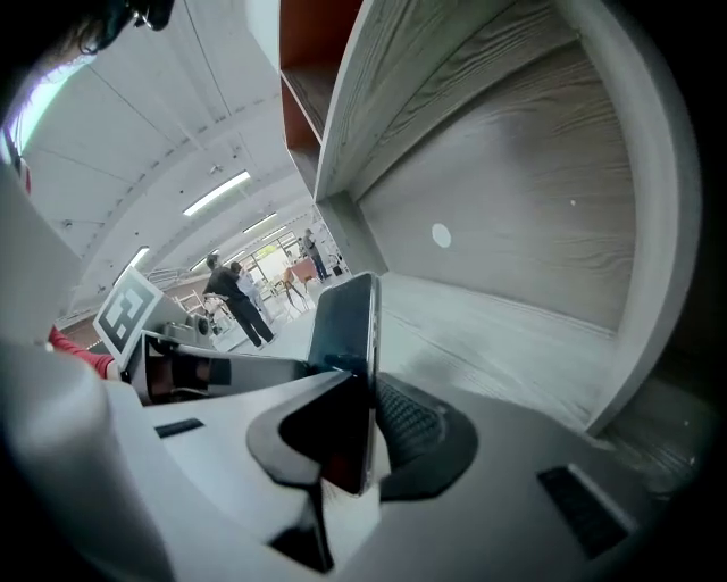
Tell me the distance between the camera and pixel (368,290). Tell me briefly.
Looking through the camera, pixel (368,290) is about 5.1 in away.
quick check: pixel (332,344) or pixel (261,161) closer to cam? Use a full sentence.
Comparing pixel (332,344) with pixel (261,161), the nearer to the camera is pixel (332,344).
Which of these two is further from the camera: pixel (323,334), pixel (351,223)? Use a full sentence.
In terms of distance to the camera, between pixel (323,334) and pixel (351,223) the larger belongs to pixel (351,223).
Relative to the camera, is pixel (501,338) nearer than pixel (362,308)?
No.
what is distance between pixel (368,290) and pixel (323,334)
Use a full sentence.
The vector from pixel (368,290) to pixel (323,334) has a length of 2.2 in.
